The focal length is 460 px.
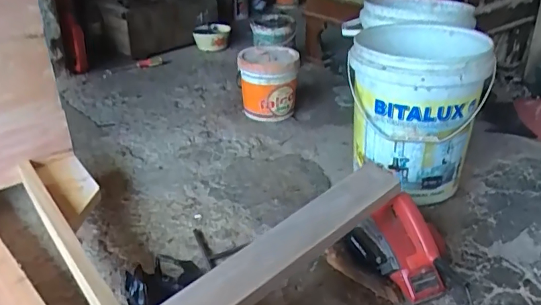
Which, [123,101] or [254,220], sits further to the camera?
[123,101]

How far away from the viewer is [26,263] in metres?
0.934

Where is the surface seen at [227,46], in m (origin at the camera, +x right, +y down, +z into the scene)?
(-0.191, -0.473, 2.056)

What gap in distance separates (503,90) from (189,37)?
1275mm

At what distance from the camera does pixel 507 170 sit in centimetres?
125.6

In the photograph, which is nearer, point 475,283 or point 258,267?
point 258,267

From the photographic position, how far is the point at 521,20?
5.928 feet

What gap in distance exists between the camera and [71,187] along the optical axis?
1.050 meters

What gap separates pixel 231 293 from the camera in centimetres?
68.6

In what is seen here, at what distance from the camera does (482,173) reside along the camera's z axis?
1235 millimetres

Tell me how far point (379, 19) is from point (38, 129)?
88.4 cm

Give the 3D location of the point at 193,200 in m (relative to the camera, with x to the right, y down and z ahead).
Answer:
(-0.188, 0.117, 1.124)

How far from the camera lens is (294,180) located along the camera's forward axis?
1.207 metres

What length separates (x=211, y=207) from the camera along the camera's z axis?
109.4 centimetres

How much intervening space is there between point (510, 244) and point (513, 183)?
10.51 inches

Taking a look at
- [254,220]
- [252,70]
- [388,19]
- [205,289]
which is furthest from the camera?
[252,70]

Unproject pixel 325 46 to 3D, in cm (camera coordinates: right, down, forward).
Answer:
(23.9, -46.3, 201.2)

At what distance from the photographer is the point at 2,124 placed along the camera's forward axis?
984mm

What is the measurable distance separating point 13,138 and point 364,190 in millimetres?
771

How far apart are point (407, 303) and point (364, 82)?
18.46 inches

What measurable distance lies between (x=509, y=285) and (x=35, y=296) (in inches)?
34.52

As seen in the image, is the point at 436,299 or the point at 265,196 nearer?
the point at 436,299

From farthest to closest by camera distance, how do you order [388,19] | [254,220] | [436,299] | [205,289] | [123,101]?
[123,101], [388,19], [254,220], [436,299], [205,289]
